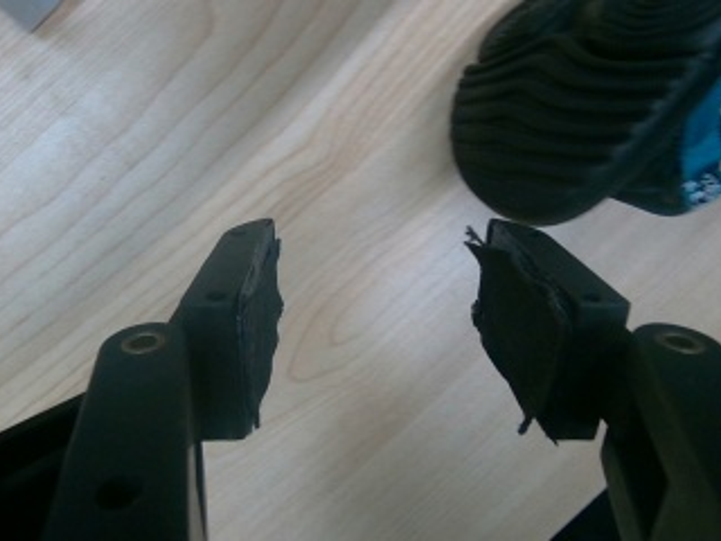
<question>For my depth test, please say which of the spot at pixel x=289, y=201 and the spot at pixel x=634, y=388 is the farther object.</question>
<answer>spot at pixel x=289, y=201</answer>
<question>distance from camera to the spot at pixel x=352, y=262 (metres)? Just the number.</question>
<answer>0.193</answer>
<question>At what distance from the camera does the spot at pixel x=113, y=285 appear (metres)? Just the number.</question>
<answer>0.183</answer>
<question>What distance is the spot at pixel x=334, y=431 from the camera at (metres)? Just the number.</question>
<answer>0.198</answer>
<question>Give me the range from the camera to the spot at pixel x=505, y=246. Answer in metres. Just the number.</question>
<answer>0.104</answer>
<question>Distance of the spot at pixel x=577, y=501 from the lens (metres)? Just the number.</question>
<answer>0.214</answer>
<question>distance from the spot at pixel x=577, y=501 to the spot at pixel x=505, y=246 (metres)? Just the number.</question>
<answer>0.166</answer>
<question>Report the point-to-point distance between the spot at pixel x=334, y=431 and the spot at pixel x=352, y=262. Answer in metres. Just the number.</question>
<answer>0.069</answer>
